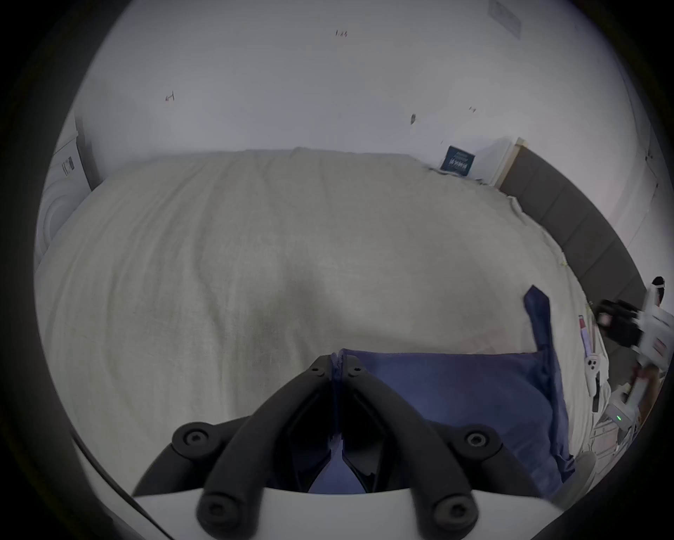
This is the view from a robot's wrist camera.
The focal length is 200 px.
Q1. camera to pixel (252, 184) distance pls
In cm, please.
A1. 39.5

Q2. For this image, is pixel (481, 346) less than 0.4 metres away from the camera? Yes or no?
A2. yes

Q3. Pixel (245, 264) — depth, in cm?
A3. 25.6

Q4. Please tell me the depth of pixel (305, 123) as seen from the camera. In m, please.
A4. 0.603

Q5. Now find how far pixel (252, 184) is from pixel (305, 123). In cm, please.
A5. 41.7

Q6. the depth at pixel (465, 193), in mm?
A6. 573

